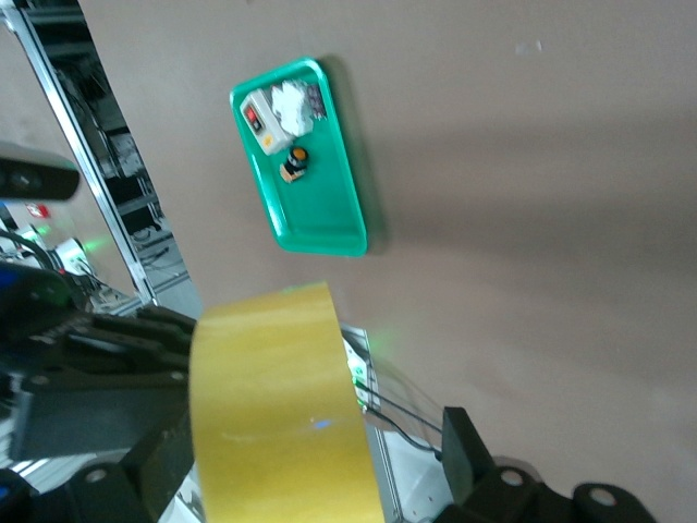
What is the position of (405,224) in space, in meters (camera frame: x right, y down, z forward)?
(0.088, -0.062, 0.686)

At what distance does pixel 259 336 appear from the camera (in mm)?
136

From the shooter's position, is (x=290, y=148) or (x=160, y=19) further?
(x=160, y=19)

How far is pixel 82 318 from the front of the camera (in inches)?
7.24

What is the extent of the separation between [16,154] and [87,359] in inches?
3.99

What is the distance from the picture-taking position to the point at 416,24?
52.8cm

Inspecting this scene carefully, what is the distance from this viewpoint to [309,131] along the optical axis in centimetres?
72.0

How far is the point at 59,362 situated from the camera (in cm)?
14.8

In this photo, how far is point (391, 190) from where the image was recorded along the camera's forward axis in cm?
67.4

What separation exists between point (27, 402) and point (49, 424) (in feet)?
0.04

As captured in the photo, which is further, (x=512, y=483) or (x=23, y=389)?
(x=23, y=389)

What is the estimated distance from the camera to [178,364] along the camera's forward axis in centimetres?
16.3

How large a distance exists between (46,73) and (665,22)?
1.92 metres

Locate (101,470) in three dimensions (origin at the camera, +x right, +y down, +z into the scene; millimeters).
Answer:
(-64, 53, 107)

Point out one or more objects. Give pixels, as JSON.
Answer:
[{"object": "yellow band", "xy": [286, 410]}]

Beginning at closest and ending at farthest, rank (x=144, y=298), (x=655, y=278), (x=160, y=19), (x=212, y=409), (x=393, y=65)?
(x=212, y=409)
(x=655, y=278)
(x=393, y=65)
(x=160, y=19)
(x=144, y=298)

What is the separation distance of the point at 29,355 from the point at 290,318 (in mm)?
96

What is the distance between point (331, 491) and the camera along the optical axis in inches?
4.55
